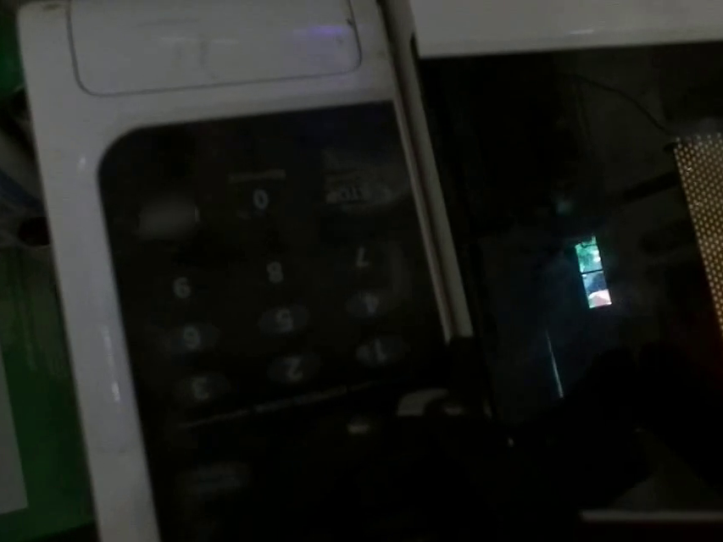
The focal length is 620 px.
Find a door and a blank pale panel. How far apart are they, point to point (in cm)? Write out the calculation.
Door: at (545, 168), depth ≈ 17.5 cm
Blank pale panel: at (213, 47), depth ≈ 16.8 cm
Gap across the image ≈ 9.6 cm
Depth gap = 17.5 − 16.8 = 0.7 cm
Distance = √(gap across the image² + depth gap²) = √(9.6² + 0.7²) = 9.6 cm
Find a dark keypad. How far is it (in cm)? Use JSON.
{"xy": [264, 246], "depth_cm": 16.3}
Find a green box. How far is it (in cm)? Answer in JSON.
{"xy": [11, 424], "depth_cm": 28.8}
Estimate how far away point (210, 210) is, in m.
0.161
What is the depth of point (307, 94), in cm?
17.2
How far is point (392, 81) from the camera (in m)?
0.180
